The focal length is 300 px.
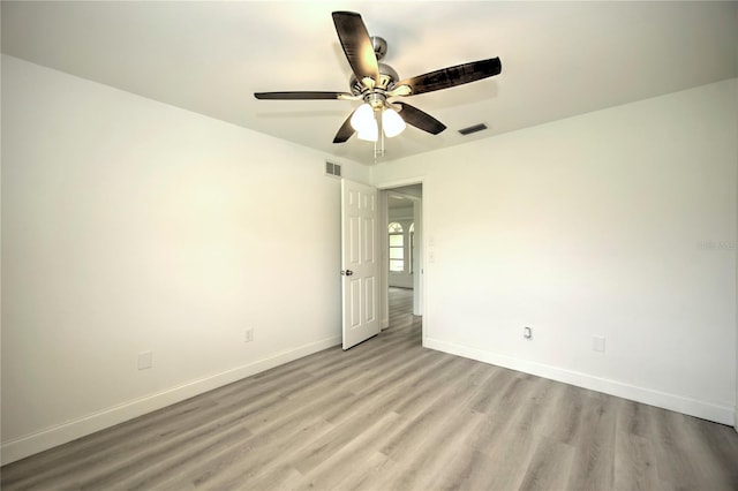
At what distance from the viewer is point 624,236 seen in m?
2.50

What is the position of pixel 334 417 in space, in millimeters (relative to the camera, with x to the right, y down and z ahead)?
(-252, 1279, 2213)

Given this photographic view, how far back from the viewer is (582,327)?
2.69 meters

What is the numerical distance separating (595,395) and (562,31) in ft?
8.99

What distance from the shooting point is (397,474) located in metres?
1.67

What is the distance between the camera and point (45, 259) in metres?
1.92

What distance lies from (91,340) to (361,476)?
2.03 meters

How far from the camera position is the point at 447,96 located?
7.66 ft

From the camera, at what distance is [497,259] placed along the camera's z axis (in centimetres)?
320

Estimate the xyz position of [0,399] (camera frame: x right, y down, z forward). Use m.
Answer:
(-2.18, 0.91, 1.77)

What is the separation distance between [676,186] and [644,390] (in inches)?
64.5

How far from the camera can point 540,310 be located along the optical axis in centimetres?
292

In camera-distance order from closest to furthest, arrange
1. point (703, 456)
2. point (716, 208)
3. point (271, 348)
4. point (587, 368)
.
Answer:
point (703, 456)
point (716, 208)
point (587, 368)
point (271, 348)

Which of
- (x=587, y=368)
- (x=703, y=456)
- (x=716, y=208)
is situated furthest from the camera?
(x=587, y=368)

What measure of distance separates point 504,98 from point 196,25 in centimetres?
215

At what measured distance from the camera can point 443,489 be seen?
1563 mm

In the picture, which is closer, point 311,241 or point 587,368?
point 587,368

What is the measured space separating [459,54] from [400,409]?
2526mm

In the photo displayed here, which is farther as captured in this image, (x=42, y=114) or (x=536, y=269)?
(x=536, y=269)

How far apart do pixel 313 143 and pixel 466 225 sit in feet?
6.51

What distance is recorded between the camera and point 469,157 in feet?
11.1

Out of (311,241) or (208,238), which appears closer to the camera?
(208,238)

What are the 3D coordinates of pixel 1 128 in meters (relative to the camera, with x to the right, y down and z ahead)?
(-2.19, -0.70, 1.78)
